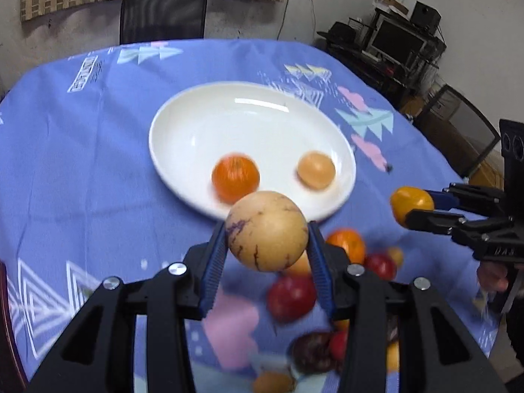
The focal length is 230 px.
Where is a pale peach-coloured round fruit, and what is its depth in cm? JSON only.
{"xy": [315, 170], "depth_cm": 25.1}
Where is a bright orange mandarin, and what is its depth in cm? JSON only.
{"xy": [235, 178], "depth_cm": 20.5}
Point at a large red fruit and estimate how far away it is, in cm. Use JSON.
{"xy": [291, 298], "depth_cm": 14.8}
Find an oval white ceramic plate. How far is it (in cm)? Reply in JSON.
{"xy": [191, 125], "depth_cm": 29.0}
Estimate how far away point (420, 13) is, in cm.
106.0
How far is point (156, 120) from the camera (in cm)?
24.4
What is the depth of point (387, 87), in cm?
116.8
